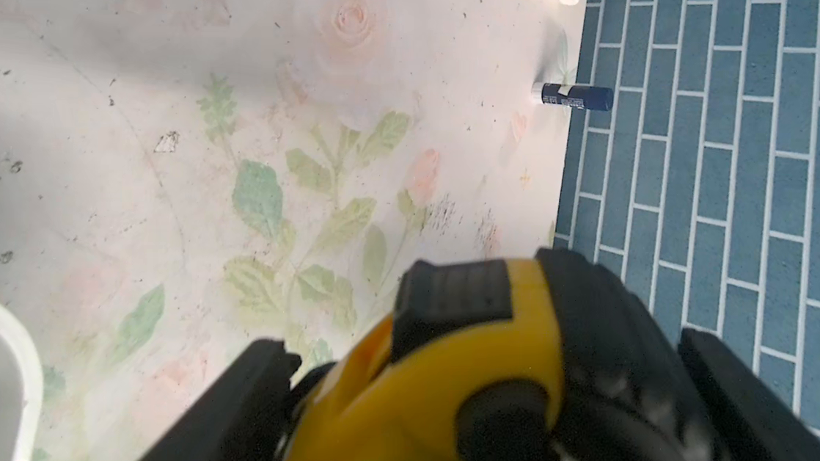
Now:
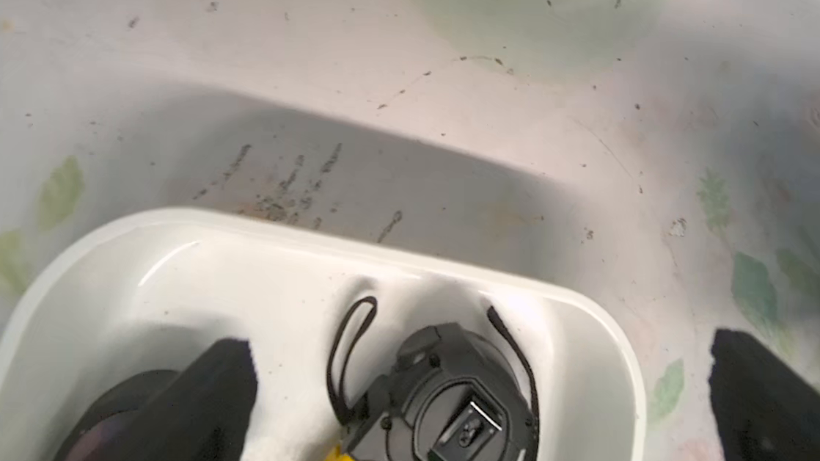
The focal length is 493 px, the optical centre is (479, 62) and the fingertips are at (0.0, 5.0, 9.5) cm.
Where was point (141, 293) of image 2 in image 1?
out of view
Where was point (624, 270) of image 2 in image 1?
[78, 203]
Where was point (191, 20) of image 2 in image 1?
out of view
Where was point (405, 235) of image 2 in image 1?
out of view
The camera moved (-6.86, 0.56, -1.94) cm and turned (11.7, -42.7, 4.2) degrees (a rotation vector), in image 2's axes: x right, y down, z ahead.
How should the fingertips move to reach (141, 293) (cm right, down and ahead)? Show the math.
Same point in image 1: out of view, so can't triangulate
Depth ≈ 22.6 cm
Right of the camera ≈ -15.5 cm
Down from the camera ≈ 9.9 cm
Offset = (right, down, depth) − fingertips = (-15.5, 9.9, 22.6) − (0.0, 5.0, 9.5) = (-15.5, 4.9, 13.1) cm
Is that point where the fingertips would close? no
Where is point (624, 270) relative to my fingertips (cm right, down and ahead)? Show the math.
Same point in image 1: (78, 203)
Lens distortion: small
Corrected for the turn = (78, 203) rotated by (-11.7, 42.7, -4.2) degrees = (513, 289)
Shift in x = 513 − 624 = -111 px
Pixels from centre = 513 − 479 = 34 px
Depth = (focal length × move right − pixels from centre × move ahead) ÷ shift = (493 × (-6.86) − 34 × (-1.94)) ÷ (-111) = (-3381.98 − (-65.96)) ÷ (-111) = -3316.02 ÷ (-111) = 29.9 cm
Right of the camera ≈ 8.8 cm
Down from the camera ≈ 11.7 cm
Offset = (right, down, depth) − fingertips = (8.8, 11.7, 29.9) − (0.0, 5.0, 9.5) = (8.8, 6.7, 20.4) cm
Is that point where the fingertips would close? no
